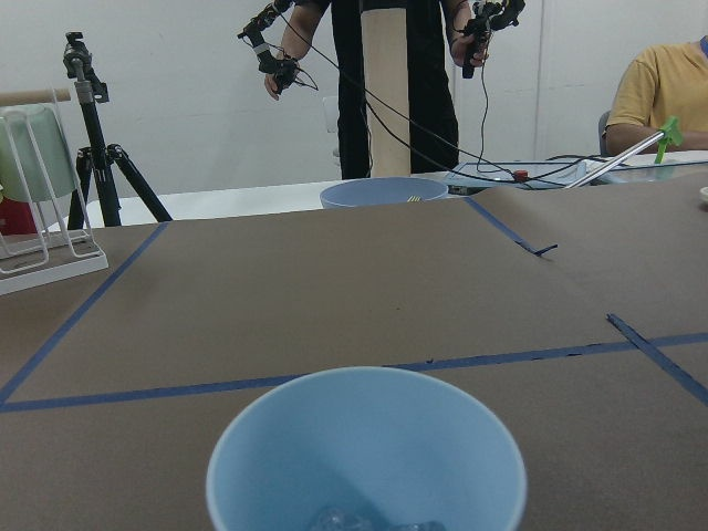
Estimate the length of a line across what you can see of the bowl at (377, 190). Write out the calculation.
Physical size: about 19.9 cm
Edges: (320, 196), (446, 185)
Size in the image = sqrt((446 - 320)^2 + (196 - 185)^2) = 126 px
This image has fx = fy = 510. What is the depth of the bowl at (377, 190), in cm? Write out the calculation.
Depth = focal length * physical size / size in the image = 510 * 19.9 / 126 = 80.5 cm
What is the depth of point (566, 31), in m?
2.394
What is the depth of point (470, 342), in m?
0.343
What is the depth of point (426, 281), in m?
0.441
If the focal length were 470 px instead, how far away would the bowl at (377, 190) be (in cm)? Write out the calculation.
Depth = focal length * physical size / size in the image = 470 * 19.9 / 126 = 74.2 cm
